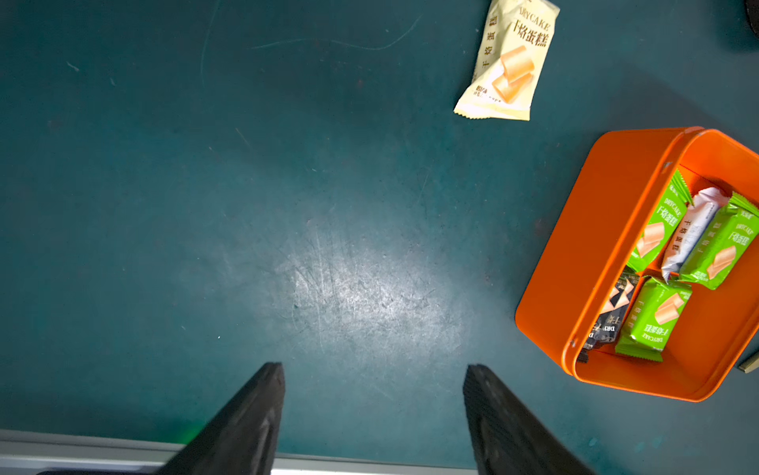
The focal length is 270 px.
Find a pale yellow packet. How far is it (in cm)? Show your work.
Pixel: (518, 33)
Edge pixels: (479, 51), (541, 69)
Span in the image = sqrt((541 - 479)**2 + (69 - 51)**2) = 65 px
Actual span ~ 4.2 cm
Distance from the camera = focal length * actual span / span in the image = 270 * 4.2 / 65 = 17.4 cm
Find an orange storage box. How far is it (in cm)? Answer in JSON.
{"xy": [633, 160], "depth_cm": 18.7}
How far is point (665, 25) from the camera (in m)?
0.201
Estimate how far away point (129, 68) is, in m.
0.149
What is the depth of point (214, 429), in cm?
6.2
